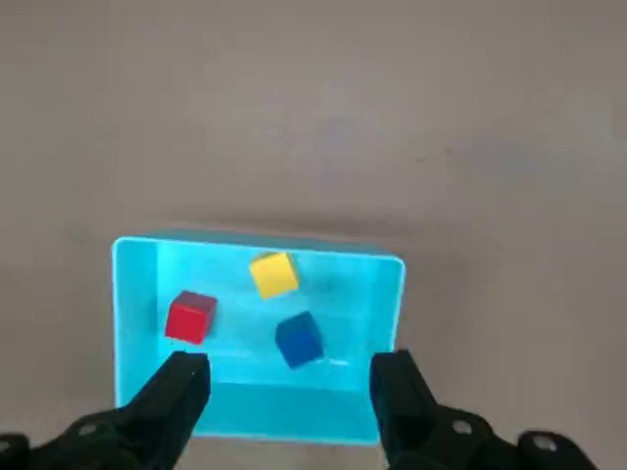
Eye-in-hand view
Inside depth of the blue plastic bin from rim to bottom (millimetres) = 97
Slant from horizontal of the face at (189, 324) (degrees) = 2
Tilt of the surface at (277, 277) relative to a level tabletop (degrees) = 2
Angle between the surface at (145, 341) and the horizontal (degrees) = 85
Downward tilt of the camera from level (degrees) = 79
